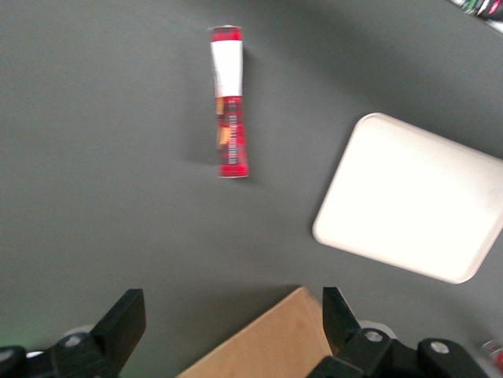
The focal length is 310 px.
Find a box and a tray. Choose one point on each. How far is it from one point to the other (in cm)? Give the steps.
Box: at (229, 101), depth ≈ 43.4 cm
Tray: at (416, 197), depth ≈ 60.4 cm
Difference in the image plane ≈ 38.5 cm
Depth difference = 60.4 − 43.4 = 17.0 cm
Distance = √(difference in the image plane² + depth difference²) = √(38.5² + 17.0²) = 42.1 cm
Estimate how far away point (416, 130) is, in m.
0.568
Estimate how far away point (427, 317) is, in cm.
68.6
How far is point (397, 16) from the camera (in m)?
0.517
